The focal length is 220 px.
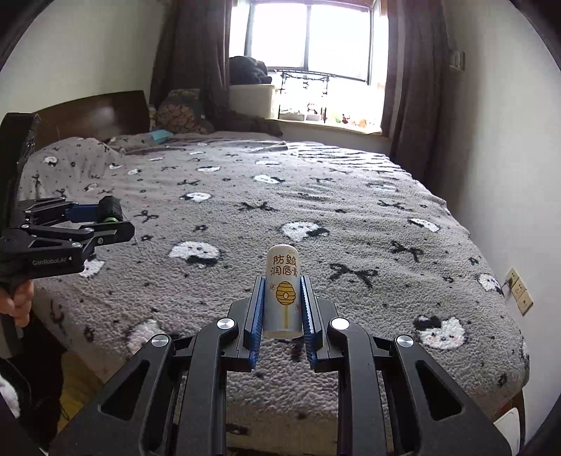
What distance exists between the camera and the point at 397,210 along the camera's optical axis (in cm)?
53.3

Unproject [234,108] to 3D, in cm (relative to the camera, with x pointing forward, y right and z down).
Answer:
(160.3, -38.4, -104.1)

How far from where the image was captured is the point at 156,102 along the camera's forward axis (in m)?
1.490

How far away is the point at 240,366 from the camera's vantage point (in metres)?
0.063

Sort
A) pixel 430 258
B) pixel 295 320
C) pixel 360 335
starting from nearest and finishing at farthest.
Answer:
pixel 360 335 < pixel 295 320 < pixel 430 258

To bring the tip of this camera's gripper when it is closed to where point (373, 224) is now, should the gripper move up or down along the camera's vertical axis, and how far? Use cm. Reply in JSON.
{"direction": "up", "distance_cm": 5.0}

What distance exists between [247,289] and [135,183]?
2.143 feet

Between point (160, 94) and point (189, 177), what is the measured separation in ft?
5.081

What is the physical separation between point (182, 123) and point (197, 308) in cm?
174.7

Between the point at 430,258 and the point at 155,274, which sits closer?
the point at 155,274

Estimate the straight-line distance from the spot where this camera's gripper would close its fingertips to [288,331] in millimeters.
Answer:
37

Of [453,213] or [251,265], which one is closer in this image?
[251,265]

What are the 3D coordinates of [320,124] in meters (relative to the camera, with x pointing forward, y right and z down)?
(1.574, 0.332, -0.853)

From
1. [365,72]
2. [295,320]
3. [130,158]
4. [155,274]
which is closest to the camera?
[295,320]

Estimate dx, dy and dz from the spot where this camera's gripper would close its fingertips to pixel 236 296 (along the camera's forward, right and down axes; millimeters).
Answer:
(154, -61, 53)

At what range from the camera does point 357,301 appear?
0.914ft

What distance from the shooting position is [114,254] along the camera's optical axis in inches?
12.93

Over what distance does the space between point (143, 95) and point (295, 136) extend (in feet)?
4.637

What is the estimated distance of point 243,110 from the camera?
1616 millimetres

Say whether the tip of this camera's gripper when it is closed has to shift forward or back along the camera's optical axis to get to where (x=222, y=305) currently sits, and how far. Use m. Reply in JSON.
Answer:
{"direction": "forward", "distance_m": 0.137}

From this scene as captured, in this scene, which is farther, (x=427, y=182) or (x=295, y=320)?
(x=427, y=182)

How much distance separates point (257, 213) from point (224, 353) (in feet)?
1.411

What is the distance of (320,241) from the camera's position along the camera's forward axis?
405mm

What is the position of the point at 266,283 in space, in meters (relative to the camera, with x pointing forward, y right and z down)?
(0.110, -0.007, 0.028)

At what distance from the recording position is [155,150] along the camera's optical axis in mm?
1054

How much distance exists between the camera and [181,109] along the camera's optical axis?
1.454 metres

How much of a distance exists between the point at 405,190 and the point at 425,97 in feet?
3.915
